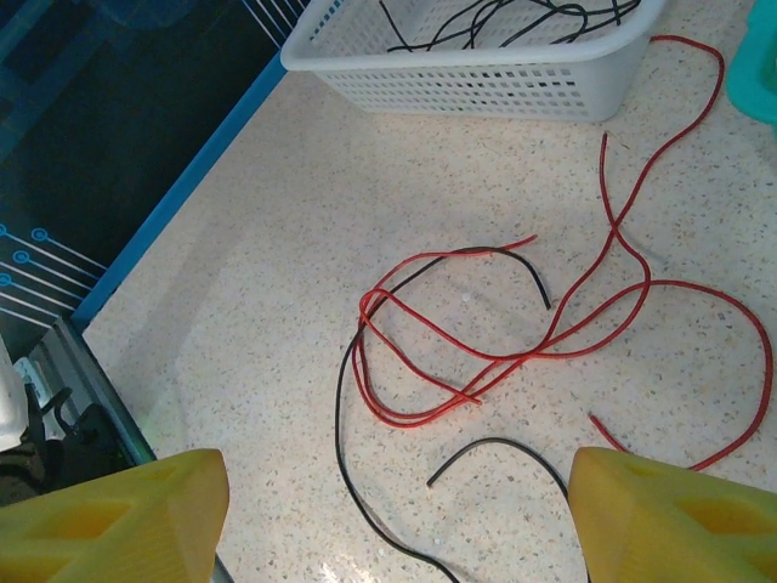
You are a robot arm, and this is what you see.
From the hand camera, give the white basket at (532, 79)'s vertical offset from the gripper centerline. I need it in m. Answer: A correction of 0.062 meters up.
Relative to my gripper, is the white basket at (532, 79) on the left or the right? Answer: Right, I think.
Is the gripper going to be short of the teal basket at (750, 84) even after moving 0.28 meters in the direction it points? Write 1 for yes and 0 for no. Answer: 0
how much further forward from fingertips to the white basket at (532, 79)
I need it in m. Answer: It's 0.312 meters.
How far up or down in the gripper frame must the TCP shift to be aligned with the teal basket at (750, 84), in m? Answer: Approximately 0.063 meters up.
